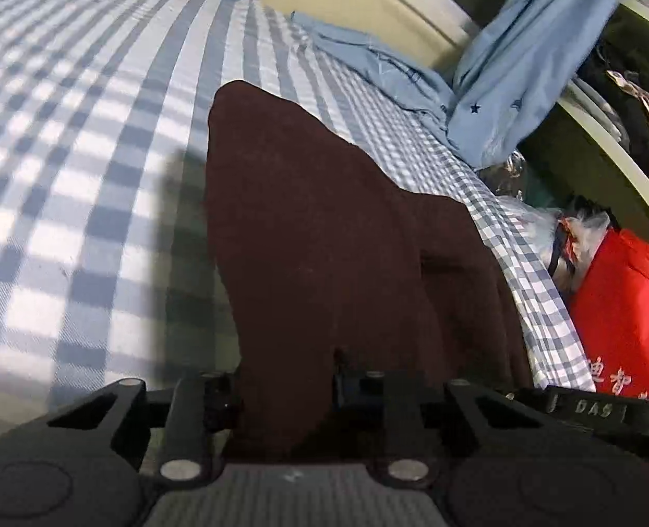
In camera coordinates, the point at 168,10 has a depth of 50.6 cm.
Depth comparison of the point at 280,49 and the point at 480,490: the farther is the point at 280,49.
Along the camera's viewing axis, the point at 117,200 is 24.2 cm out.
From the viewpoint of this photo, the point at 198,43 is 47.9 cm away.
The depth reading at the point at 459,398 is 8.8 cm.
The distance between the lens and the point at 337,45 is 90.4 cm.
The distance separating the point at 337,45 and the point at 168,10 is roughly 51.6 cm.
